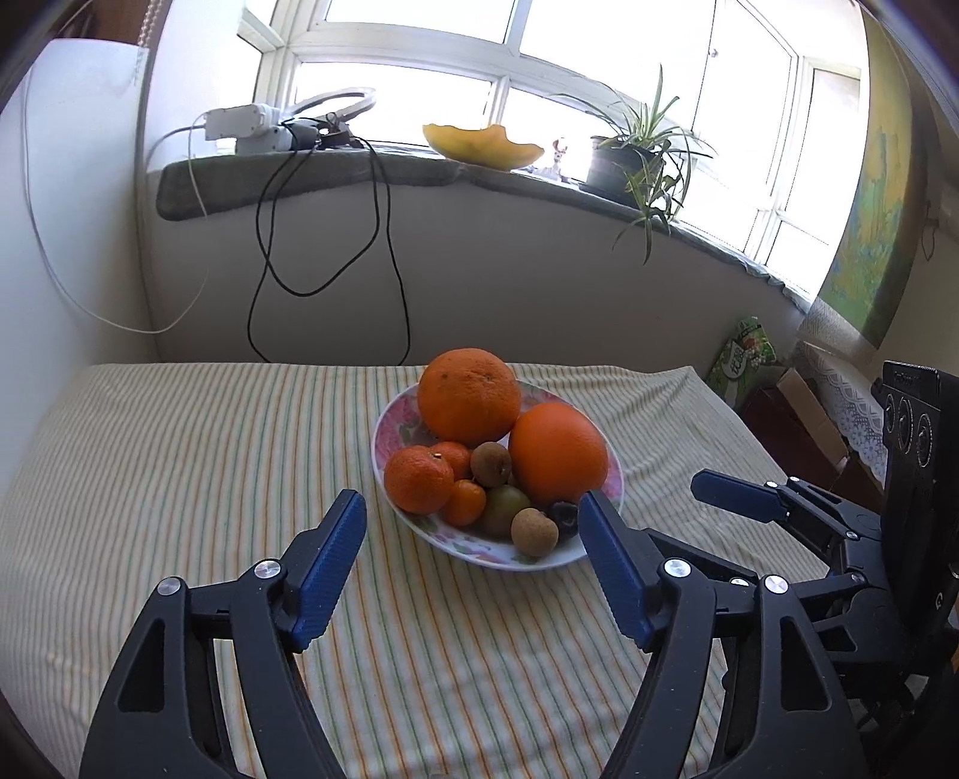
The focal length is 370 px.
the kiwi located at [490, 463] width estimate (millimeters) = 24
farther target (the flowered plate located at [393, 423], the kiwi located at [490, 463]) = flowered plate
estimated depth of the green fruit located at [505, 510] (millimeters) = 208
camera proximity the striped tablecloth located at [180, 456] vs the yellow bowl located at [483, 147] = striped tablecloth
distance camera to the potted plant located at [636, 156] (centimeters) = 43
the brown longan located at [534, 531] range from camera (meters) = 0.19
